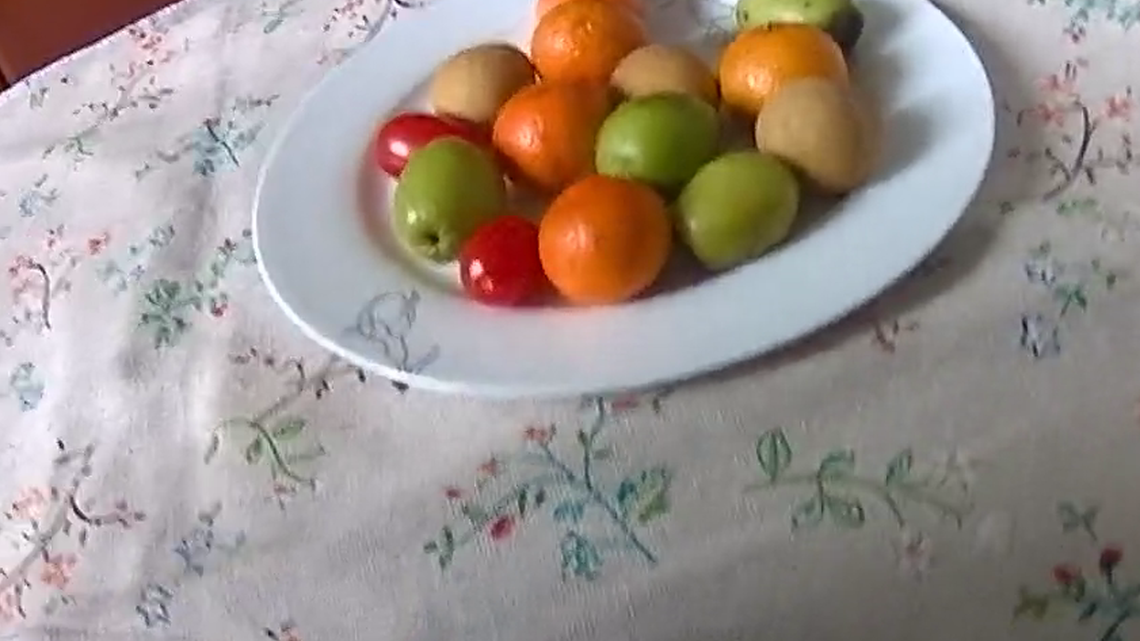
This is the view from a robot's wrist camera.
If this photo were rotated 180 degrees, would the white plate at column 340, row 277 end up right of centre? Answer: yes
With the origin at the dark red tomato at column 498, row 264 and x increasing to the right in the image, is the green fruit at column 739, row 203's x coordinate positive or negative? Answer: positive
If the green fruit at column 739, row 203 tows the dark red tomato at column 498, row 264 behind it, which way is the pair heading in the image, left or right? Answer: right
